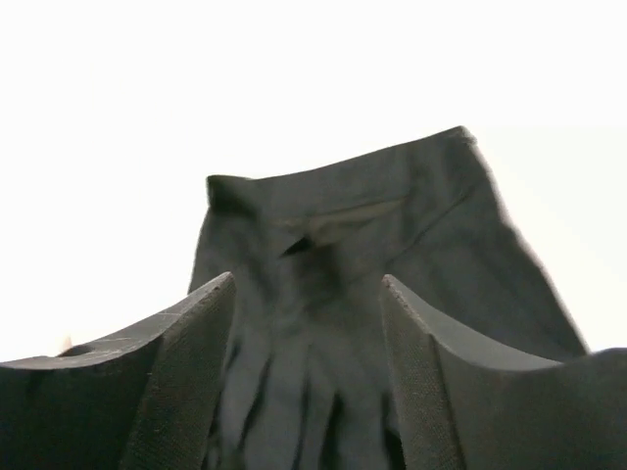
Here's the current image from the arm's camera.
| the clothing at (392, 225) depth (from camera) | 29.2 cm. |
| farther from viewpoint the surface at (216, 453) vs the surface at (591, 401) | The surface at (216, 453). |
| the surface at (405, 344) observed depth | 10.3 cm. |
| measured depth of the surface at (132, 337) | 8.4 cm. |
